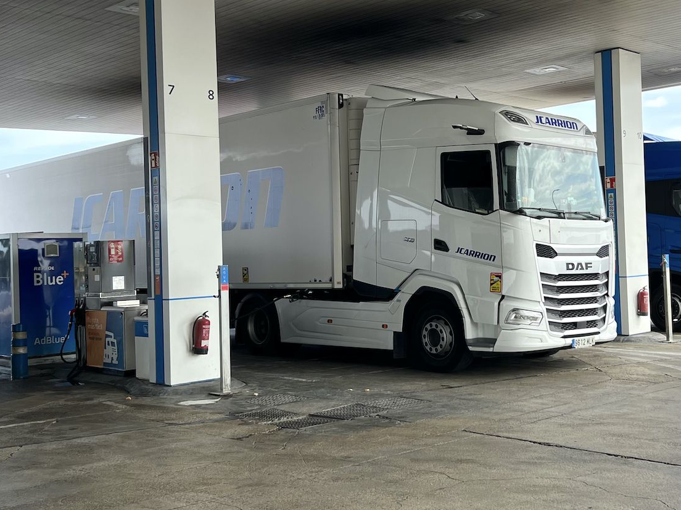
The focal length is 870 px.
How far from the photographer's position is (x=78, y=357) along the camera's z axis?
38.4ft

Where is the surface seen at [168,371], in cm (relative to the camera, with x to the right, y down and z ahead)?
(-192, 131, 1012)

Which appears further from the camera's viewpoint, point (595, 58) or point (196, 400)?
point (595, 58)

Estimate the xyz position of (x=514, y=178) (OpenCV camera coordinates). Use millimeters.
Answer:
(2104, -931, 10356)

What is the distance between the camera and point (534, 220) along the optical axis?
1027 centimetres

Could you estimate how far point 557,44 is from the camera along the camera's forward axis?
45.1 ft

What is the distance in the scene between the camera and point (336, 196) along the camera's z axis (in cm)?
1184

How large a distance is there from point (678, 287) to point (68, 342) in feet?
34.2

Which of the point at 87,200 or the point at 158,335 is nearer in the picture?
the point at 158,335

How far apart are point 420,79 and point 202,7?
6881 millimetres

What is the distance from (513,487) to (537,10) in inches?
323

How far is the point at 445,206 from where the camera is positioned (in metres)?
10.7

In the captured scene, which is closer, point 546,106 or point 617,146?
point 617,146

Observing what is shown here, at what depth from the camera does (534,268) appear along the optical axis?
33.4 feet

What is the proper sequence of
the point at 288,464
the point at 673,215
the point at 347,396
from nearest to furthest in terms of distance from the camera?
the point at 288,464
the point at 347,396
the point at 673,215

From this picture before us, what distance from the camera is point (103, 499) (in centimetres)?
586

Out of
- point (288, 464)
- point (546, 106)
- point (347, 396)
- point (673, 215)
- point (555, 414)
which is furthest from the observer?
point (546, 106)

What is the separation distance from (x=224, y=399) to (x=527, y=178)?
442 cm

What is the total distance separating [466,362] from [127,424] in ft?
14.2

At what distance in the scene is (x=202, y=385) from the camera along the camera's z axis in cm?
1034

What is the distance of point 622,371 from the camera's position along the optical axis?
35.2ft

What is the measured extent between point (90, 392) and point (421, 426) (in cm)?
463

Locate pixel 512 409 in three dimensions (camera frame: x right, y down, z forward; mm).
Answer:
(1704, 1530, 8480)
